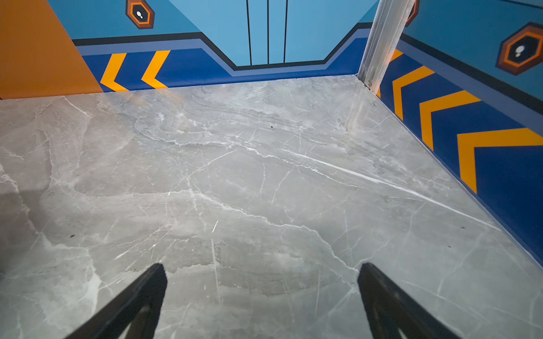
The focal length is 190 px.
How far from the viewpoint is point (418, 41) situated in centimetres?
32.3

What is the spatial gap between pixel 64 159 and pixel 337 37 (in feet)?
1.624

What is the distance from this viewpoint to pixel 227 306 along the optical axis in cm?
14.7

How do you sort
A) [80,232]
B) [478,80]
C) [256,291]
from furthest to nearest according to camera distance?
1. [478,80]
2. [80,232]
3. [256,291]

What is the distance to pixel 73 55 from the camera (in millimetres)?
356

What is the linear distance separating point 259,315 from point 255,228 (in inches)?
2.57

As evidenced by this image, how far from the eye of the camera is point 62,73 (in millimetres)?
374

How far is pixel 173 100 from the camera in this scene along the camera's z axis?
35.0cm

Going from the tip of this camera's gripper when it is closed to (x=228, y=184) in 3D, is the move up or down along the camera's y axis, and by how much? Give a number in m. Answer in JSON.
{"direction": "up", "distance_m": 0.029}

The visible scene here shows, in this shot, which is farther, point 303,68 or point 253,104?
point 303,68

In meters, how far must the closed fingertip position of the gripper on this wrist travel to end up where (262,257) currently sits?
0.080

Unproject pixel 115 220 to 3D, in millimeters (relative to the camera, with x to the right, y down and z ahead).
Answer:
(-155, 53, 195)

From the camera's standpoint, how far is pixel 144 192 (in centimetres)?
21.7

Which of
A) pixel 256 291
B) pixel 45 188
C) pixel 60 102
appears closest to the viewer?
pixel 256 291

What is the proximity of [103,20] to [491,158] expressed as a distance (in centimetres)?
61.7

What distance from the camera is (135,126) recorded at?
29.9 centimetres

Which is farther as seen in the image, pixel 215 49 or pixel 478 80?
pixel 215 49

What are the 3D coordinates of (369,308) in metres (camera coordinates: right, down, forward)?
(0.048, 0.062, 0.087)

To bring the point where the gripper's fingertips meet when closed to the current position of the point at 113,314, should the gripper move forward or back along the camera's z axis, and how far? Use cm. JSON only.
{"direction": "back", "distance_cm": 3.2}

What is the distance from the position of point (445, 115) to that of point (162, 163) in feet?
1.369

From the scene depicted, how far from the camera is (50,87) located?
0.388m

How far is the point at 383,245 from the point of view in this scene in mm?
174

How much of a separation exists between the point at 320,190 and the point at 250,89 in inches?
9.60

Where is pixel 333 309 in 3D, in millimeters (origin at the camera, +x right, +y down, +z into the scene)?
(51, 103, 145)

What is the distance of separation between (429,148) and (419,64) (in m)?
0.135

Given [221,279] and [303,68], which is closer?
[221,279]

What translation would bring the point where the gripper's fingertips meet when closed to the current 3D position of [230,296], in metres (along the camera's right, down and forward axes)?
(-0.028, 0.047, 0.057)
